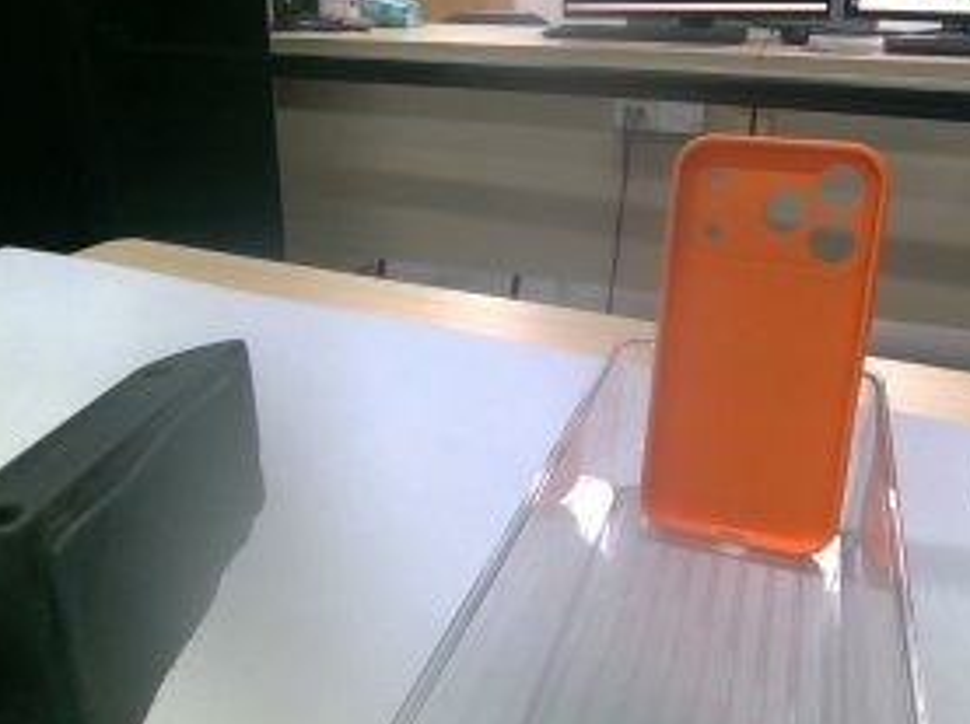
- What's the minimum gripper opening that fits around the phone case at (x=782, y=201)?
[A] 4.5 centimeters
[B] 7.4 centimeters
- [B] 7.4 centimeters
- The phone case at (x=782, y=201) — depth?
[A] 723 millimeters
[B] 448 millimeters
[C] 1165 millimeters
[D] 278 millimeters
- [D] 278 millimeters
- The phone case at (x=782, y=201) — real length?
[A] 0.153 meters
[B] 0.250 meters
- [A] 0.153 meters
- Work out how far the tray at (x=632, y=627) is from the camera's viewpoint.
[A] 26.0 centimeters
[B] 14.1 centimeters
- [A] 26.0 centimeters
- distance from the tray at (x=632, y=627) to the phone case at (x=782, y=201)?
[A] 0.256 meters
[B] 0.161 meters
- [B] 0.161 meters
